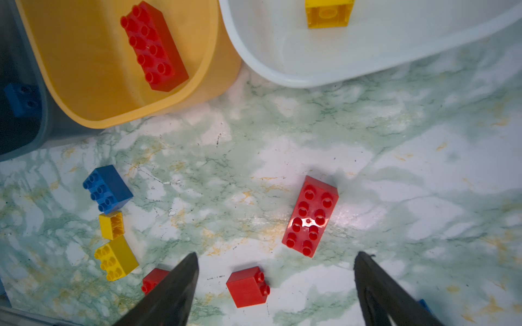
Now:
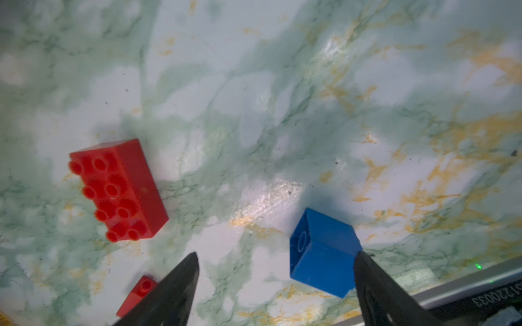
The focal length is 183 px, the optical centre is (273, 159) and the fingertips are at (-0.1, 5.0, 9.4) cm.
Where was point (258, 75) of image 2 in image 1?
[453, 205]
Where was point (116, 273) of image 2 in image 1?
[238, 252]
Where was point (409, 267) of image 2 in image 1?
out of view
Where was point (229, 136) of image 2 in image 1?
[402, 225]
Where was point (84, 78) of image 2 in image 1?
[333, 139]
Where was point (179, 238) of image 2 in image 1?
[308, 260]
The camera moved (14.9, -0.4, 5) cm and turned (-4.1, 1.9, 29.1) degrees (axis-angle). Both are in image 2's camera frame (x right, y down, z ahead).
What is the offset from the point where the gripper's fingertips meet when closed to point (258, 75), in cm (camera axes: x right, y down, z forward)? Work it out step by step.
In image 1: (453, 205)
Lens distortion: small
Without the rotation = (453, 205) rotated by (4.1, -1.9, -29.1) degrees = (438, 102)
Shift in x = 438 − 258 = 180 px
Pixels from centre = 438 − 273 = 165 px
Depth = (focal length × move right − pixels from centre × move ahead) ÷ shift = (183 × 14.9 − 165 × 5) ÷ 180 = (2726.7 − 825) ÷ 180 = 1901.7 ÷ 180 = 10.6 cm
Right of the camera ≈ -0.9 cm
Down from the camera ≈ -4.6 cm
Offset = (right, down, depth) − fingertips = (-0.9, -4.6, 10.6) − (-0.1, 5.0, 9.4) = (-0.8, -9.6, 1.2) cm
Would the fingertips close on that exact spot? no
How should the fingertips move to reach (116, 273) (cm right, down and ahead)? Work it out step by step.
In image 1: (238, 252)
Lens distortion: small
Without the rotation = (238, 252) rotated by (4.1, -1.9, -29.1) degrees = (278, 243)
Shift in x = 278 − 116 = 162 px
Pixels from centre = 278 − 273 = 5 px
Depth = (focal length × move right − pixels from centre × move ahead) ÷ shift = (183 × 14.9 − 5 × 5) ÷ 162 = (2726.7 − 25) ÷ 162 = 2701.7 ÷ 162 = 16.7 cm
Right of the camera ≈ -14.5 cm
Down from the camera ≈ 9.8 cm
Offset = (right, down, depth) − fingertips = (-14.5, 9.8, 16.7) − (-0.1, 5.0, 9.4) = (-14.4, 4.8, 7.3) cm
Would the fingertips close on that exact spot? no
